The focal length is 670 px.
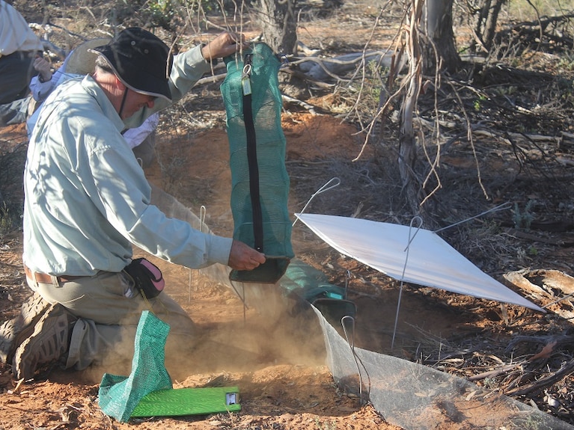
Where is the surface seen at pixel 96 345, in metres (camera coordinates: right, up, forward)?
(-0.98, -0.67, 3.42)

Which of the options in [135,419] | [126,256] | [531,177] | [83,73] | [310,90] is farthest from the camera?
[310,90]

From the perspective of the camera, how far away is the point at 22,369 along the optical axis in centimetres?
317

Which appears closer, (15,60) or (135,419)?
(135,419)

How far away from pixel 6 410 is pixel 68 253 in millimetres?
765

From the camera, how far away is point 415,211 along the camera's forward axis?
16.5ft

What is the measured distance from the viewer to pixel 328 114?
7.62 metres

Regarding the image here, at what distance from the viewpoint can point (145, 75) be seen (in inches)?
125

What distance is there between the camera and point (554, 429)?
2596mm

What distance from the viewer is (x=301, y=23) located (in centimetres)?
1151

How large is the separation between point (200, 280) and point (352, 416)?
75.6 inches

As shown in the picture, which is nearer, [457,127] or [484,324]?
[484,324]

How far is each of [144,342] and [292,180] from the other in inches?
133

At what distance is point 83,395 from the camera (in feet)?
10.3

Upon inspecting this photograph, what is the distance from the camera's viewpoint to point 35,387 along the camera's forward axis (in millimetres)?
3204

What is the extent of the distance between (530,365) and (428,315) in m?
1.03

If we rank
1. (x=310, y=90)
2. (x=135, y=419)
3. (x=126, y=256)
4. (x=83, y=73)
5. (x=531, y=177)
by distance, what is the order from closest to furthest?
1. (x=135, y=419)
2. (x=126, y=256)
3. (x=83, y=73)
4. (x=531, y=177)
5. (x=310, y=90)

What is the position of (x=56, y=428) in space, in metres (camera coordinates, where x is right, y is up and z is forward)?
(-0.98, -0.91, 2.83)

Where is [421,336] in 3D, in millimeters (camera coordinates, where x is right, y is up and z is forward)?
(763, -691, 3812)

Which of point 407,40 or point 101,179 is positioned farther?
point 407,40

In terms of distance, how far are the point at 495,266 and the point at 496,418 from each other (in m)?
2.03

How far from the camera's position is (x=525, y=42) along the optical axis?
9659 mm

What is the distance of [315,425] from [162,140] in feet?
14.4
